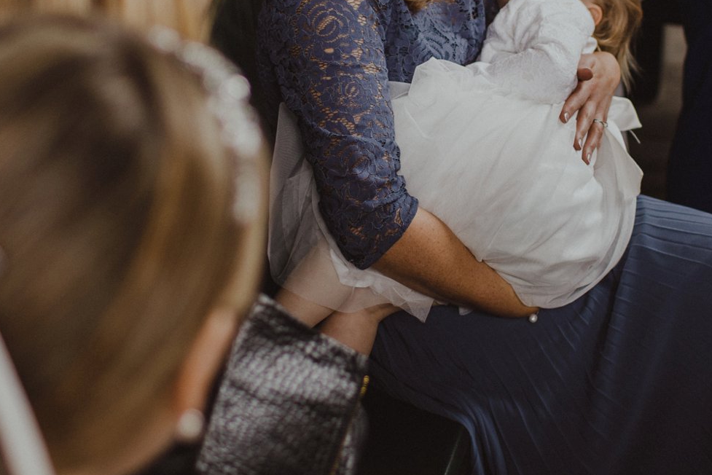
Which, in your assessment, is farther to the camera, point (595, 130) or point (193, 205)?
point (595, 130)

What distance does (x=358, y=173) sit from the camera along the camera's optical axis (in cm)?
181

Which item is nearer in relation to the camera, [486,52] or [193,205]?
[193,205]

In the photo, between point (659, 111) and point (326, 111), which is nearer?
point (326, 111)

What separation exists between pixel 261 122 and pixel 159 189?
55.4 inches

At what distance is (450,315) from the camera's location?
2052 millimetres

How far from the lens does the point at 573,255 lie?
1.95m

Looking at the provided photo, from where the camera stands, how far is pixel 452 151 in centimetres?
192

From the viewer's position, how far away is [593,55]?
2.29m

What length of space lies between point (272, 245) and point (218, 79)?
1.24 meters

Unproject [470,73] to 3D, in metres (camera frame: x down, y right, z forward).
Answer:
(-0.30, 0.21, 2.05)

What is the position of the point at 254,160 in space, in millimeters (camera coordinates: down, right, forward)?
(-60, -79, 854)

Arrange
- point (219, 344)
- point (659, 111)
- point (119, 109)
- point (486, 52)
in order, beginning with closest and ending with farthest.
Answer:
point (119, 109)
point (219, 344)
point (486, 52)
point (659, 111)

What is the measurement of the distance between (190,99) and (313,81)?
104 cm

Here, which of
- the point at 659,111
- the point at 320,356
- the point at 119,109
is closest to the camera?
the point at 119,109

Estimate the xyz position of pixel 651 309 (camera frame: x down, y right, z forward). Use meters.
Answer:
(0.13, 0.54, 2.10)

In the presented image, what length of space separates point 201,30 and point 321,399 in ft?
1.80

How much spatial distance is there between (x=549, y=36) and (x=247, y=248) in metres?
1.36

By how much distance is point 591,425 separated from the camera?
2.06 meters

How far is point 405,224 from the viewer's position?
1.86m

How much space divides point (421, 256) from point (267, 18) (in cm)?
50

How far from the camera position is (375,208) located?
183cm

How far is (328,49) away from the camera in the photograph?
71.6 inches
